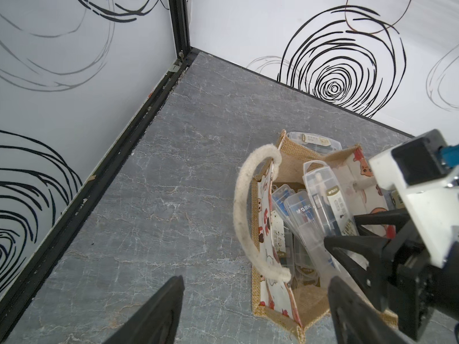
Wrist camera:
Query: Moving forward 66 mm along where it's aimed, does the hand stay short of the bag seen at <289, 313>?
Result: Nope
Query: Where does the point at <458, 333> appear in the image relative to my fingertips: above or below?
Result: Below
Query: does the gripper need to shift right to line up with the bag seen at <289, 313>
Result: Yep
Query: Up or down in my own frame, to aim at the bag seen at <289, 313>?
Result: Down
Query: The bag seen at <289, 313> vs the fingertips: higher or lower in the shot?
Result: Lower
